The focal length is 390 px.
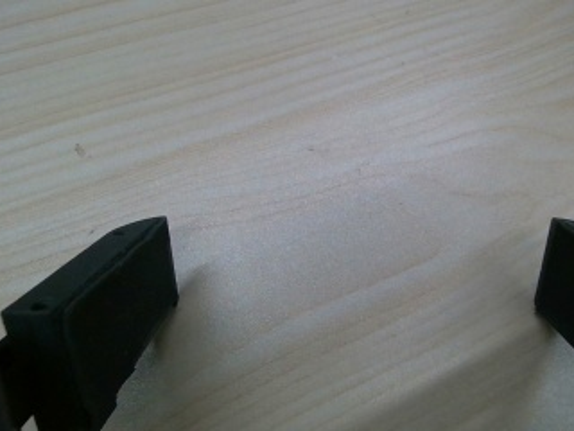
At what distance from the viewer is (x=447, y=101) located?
13.3 cm

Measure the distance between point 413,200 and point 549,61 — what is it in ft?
0.28

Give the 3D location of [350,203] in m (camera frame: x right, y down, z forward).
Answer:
(0.020, -0.004, 0.117)

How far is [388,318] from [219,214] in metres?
0.06

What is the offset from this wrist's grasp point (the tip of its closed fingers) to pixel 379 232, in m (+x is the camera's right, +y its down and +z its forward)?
(0.007, -0.003, 0.001)

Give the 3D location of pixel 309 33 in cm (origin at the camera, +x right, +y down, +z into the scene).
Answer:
(0.9, -6.9, 14.8)

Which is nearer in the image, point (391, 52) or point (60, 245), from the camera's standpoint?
point (60, 245)

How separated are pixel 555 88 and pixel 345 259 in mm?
104

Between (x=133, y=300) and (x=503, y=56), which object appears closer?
(x=133, y=300)

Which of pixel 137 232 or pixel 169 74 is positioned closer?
pixel 137 232

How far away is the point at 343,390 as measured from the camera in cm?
9.6

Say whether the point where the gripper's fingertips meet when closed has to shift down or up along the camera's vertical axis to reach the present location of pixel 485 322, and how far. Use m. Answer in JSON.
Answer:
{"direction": "down", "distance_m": 0.022}

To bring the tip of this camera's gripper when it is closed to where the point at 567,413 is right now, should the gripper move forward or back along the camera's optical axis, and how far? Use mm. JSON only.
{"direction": "back", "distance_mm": 21}

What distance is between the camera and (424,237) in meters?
0.11

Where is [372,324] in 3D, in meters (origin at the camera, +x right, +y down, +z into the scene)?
(0.023, 0.029, 0.102)

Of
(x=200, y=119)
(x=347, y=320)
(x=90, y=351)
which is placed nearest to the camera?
(x=90, y=351)

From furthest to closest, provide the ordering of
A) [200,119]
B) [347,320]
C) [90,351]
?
[200,119]
[347,320]
[90,351]

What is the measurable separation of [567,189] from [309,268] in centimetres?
8.8

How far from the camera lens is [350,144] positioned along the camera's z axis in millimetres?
126

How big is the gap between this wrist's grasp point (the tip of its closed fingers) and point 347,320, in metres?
0.02

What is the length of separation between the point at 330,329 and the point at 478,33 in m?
0.13

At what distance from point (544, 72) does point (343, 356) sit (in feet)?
0.42

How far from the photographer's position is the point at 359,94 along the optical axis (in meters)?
0.14

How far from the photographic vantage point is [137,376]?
10.0cm

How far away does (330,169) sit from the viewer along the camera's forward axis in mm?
122

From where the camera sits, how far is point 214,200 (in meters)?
0.12

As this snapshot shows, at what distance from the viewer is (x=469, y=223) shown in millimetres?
113
